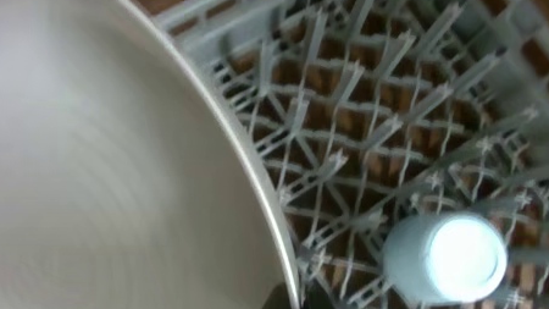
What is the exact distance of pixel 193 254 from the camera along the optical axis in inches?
4.56

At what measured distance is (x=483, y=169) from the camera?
0.38 meters

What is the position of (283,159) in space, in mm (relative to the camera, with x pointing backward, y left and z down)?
(-371, -9, 5)

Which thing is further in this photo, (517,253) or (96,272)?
(517,253)

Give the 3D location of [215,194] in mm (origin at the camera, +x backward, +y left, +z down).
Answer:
(-109, 16, 11)

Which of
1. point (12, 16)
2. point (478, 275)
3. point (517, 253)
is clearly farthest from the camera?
point (517, 253)

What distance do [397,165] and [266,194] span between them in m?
0.30

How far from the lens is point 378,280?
1.152ft

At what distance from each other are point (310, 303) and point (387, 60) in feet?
1.08

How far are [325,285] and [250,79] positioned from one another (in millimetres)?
206

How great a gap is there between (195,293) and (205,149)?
1.75 inches

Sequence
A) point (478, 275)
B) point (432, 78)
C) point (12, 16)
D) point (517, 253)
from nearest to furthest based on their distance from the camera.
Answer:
1. point (12, 16)
2. point (478, 275)
3. point (517, 253)
4. point (432, 78)

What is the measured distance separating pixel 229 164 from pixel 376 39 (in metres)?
0.34

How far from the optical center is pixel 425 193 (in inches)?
14.68

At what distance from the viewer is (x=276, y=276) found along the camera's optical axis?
107 mm

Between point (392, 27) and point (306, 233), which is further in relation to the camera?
point (392, 27)

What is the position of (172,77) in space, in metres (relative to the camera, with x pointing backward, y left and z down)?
(-0.102, 0.025, -0.019)

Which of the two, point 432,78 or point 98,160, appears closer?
point 98,160

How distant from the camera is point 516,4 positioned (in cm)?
34.2

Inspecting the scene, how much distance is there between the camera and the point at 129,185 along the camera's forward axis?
0.12 m

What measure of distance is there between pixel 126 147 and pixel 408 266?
0.24 m

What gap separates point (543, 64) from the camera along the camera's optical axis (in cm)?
34.7

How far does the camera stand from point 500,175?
382mm
